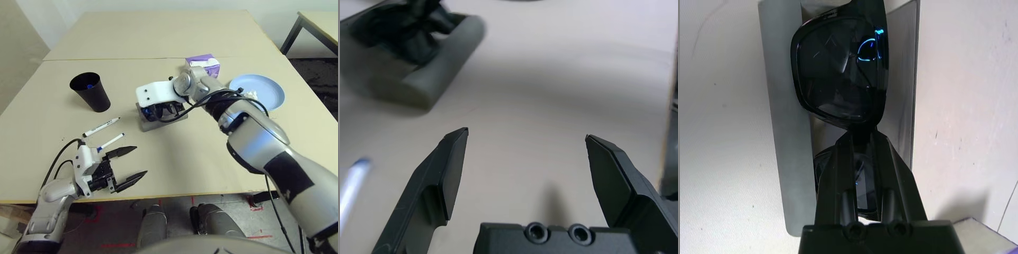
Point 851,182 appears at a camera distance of 9 cm.
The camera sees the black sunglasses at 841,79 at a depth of 12 cm.
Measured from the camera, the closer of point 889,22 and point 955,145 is point 889,22.
